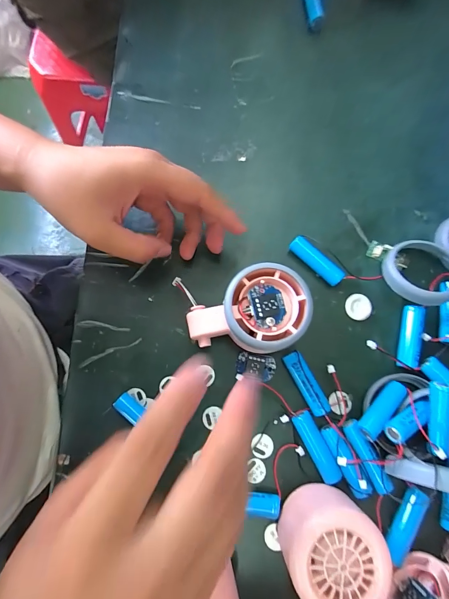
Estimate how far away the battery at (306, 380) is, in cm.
23.7
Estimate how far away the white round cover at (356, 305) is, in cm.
25.7
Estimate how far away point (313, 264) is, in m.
0.26
